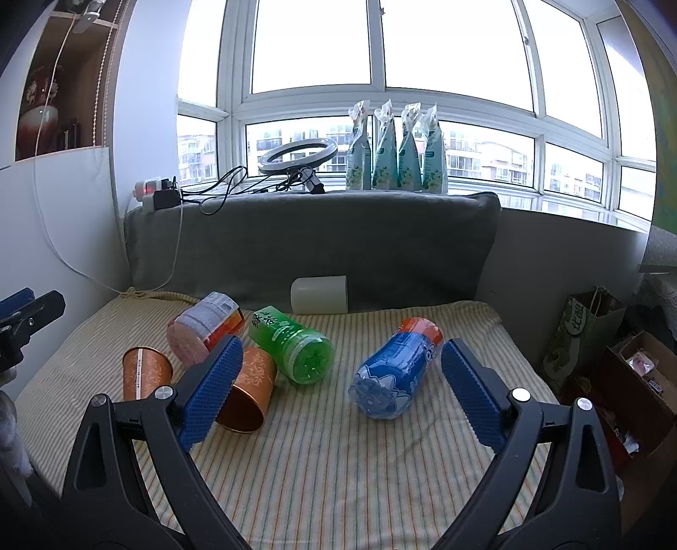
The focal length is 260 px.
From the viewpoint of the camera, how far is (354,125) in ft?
1.850

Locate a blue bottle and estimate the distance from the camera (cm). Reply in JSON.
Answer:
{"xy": [393, 372], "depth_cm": 22.7}

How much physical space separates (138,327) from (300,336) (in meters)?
0.351

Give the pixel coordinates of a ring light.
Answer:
(295,156)

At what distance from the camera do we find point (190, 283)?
1.652ft

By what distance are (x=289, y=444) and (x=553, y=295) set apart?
0.620m

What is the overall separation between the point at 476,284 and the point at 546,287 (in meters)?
0.202

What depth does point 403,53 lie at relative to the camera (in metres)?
0.909

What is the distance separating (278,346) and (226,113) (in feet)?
3.878

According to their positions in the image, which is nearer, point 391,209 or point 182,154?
point 391,209

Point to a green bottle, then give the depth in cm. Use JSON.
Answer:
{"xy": [295, 346], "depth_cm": 27.2}

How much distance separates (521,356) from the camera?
291mm

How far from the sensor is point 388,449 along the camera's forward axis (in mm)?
199

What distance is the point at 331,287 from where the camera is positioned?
436 mm

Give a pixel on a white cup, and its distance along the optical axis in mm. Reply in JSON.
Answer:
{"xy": [320, 295], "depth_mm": 436}

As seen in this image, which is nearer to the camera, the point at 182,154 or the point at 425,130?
the point at 425,130

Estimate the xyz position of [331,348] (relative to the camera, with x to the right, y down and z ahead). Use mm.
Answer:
(-9, 96, 298)

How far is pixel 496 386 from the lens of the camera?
0.231 ft

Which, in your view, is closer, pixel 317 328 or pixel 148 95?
pixel 317 328

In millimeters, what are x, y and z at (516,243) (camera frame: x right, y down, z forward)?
(352, -47, 431)

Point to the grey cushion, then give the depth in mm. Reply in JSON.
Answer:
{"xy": [313, 241], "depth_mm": 462}

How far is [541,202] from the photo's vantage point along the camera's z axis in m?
1.047
